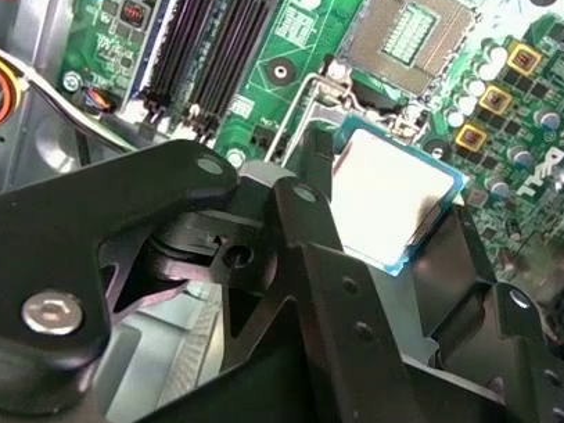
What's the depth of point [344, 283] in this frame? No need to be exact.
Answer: 88 mm
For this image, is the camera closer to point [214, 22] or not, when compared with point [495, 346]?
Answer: no
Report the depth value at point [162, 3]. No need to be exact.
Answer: 190 mm
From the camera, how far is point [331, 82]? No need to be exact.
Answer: 223 mm
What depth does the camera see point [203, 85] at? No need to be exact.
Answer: 227 mm
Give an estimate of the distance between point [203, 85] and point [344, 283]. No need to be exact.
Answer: 158 mm
